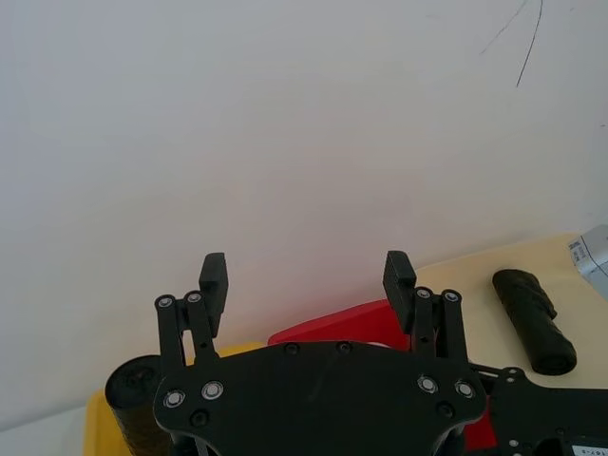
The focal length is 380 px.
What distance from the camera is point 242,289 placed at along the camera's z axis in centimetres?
46.4

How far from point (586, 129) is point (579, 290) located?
10.07 inches

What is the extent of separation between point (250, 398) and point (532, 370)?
1.758 ft

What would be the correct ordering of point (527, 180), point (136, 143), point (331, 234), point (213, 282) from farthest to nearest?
point (527, 180)
point (331, 234)
point (136, 143)
point (213, 282)

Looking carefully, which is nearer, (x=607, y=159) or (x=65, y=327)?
(x=65, y=327)

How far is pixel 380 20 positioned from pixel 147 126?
0.247 meters

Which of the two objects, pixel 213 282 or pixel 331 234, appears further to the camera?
pixel 331 234

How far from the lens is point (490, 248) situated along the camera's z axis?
0.601 meters

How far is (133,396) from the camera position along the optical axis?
0.845ft

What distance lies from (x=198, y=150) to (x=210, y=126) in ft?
0.087

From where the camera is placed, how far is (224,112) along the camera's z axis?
35.9 cm

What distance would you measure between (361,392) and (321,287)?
41.1 cm

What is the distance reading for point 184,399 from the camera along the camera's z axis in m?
0.102

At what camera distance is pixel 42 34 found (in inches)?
11.17

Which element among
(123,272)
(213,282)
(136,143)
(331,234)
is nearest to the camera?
(213,282)

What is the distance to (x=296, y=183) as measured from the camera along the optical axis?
0.424 m

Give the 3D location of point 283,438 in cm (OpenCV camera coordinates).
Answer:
(-0.5, 5.2, 9.2)

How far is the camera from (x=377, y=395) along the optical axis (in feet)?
0.333

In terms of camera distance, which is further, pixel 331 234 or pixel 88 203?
pixel 331 234

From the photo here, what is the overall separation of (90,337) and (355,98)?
39.6 centimetres

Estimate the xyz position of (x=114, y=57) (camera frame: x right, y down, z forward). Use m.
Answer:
(-0.156, -0.142, 0.306)

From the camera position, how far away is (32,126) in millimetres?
308

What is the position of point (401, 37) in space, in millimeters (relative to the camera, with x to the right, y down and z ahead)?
(101, -198, 382)
